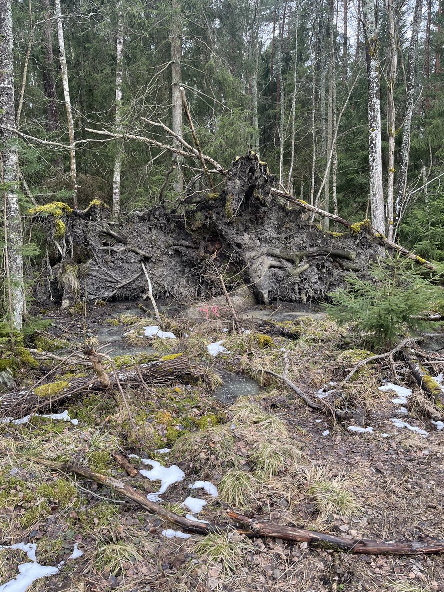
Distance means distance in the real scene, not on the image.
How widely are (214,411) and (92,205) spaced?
8016mm

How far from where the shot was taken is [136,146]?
14.6 meters

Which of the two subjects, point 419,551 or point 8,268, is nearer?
point 419,551

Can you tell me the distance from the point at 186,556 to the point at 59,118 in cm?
1737

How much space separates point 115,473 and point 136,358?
185 centimetres

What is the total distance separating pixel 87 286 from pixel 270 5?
72.4 ft

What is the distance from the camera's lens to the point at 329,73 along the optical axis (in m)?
18.1

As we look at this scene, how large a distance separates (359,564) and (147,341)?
5.71 meters

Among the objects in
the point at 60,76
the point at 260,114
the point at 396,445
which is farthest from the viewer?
the point at 260,114

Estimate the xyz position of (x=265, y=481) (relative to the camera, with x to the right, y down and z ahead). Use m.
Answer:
(0.40, 1.73, 3.27)

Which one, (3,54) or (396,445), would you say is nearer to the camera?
(396,445)

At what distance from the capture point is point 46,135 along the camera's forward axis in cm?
1160

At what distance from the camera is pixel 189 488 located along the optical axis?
3.31 m

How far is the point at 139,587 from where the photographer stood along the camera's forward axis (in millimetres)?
2334

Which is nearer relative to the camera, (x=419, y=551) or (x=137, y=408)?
(x=419, y=551)

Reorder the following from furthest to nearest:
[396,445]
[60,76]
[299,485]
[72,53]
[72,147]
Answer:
[72,53] > [60,76] > [72,147] > [396,445] > [299,485]

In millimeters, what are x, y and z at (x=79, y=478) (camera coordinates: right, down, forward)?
(-1332, 1700, 3271)

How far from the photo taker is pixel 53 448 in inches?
142

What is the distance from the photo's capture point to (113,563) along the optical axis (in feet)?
8.10

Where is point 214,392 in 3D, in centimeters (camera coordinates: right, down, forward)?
(-11, 148, 539)

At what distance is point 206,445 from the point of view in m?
3.74

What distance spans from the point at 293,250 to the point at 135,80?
1015cm

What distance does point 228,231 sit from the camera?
10.6 m
